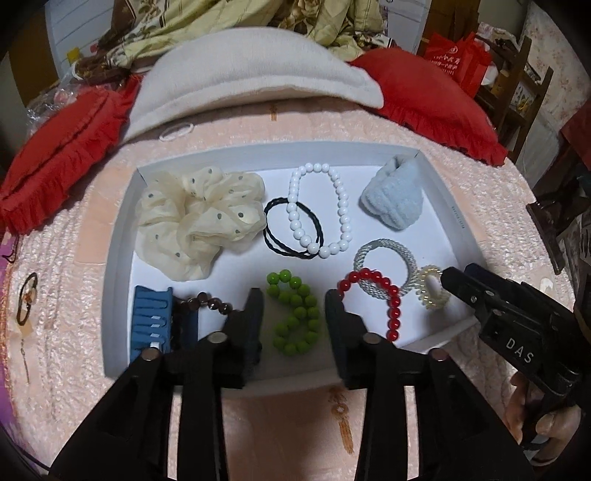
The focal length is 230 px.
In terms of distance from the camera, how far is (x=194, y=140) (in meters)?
0.264

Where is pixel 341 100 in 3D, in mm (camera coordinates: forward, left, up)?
(316, -80, 232)

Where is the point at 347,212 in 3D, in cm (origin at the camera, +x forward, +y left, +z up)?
(21.4, -5.3, 2.8)

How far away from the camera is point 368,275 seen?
0.172 metres

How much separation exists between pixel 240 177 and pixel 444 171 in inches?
11.16

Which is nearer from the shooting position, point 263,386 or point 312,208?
point 263,386

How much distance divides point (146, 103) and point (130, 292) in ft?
0.825

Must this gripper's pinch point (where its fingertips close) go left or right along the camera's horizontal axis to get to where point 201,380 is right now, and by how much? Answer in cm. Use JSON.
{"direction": "left", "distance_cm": 2.9}

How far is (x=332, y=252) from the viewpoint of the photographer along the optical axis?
0.191 metres

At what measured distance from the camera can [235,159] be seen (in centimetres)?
21.9

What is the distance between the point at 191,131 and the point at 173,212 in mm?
176

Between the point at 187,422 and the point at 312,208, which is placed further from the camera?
the point at 312,208

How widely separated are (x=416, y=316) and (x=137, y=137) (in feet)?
1.325

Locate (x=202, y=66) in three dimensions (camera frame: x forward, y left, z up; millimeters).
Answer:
(229, 126, 244)

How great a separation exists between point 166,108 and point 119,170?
0.105 metres

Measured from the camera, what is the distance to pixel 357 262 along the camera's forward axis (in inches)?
7.34

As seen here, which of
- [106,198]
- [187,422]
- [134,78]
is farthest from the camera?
[134,78]

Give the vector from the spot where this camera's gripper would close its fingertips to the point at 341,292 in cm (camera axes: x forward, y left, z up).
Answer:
(4.1, -3.8, -0.4)

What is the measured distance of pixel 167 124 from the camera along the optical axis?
27.9 centimetres

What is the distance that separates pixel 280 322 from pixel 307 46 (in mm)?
371

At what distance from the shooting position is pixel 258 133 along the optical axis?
0.272 metres

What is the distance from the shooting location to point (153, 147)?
25.4 cm

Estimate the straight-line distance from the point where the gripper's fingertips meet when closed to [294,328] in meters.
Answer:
0.039

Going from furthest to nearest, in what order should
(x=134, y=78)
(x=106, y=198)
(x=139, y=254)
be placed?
1. (x=134, y=78)
2. (x=106, y=198)
3. (x=139, y=254)

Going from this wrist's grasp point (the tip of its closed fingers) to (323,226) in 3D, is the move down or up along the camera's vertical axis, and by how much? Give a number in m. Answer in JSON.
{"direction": "up", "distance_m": 0.049}

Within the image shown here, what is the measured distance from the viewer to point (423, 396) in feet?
0.188

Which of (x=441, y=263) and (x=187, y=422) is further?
(x=441, y=263)
